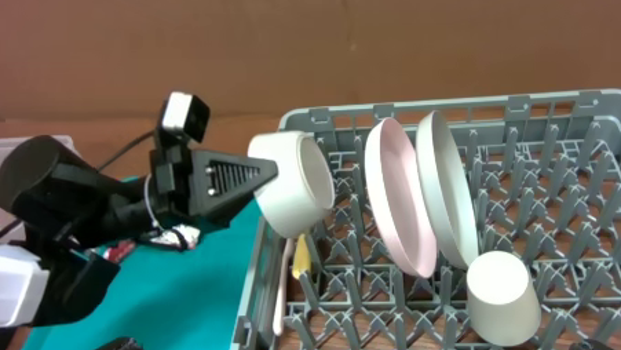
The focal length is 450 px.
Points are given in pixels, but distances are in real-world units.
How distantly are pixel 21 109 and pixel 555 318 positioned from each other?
102.8 centimetres

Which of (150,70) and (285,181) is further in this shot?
(150,70)

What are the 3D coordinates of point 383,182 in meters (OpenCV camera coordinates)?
(0.072, 0.008, 0.431)

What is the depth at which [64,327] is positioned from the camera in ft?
2.043

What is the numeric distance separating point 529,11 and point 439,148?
28.4 centimetres

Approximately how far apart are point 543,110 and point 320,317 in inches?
16.98

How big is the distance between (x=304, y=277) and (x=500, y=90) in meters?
0.449

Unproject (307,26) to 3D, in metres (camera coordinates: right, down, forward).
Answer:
(-0.002, -0.226, 0.699)

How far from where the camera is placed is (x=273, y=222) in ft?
1.478

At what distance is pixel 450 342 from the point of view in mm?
461

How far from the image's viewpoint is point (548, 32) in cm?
62.4

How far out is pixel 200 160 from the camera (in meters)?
0.436

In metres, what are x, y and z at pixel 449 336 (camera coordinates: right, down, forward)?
(0.150, 0.174, 0.460)

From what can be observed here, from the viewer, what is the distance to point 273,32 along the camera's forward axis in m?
0.719

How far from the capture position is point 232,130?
841 millimetres

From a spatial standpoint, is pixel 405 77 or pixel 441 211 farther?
pixel 405 77

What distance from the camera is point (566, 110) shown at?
610 millimetres

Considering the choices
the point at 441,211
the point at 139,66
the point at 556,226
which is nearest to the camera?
the point at 441,211

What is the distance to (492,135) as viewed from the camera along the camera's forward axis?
0.639m

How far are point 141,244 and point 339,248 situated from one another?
312 millimetres

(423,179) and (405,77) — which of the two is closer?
(423,179)

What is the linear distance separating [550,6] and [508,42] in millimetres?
71

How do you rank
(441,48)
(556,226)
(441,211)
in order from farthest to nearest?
(441,48) → (556,226) → (441,211)
